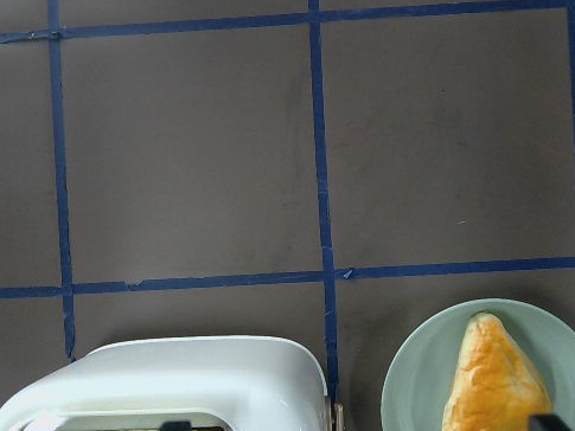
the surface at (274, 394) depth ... 14.1 inches
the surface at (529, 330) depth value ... 18.9 inches
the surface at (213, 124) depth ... 20.3 inches
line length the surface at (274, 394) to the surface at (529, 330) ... 10.1 inches
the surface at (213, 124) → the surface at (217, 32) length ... 3.4 inches
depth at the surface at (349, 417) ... 19.9 inches
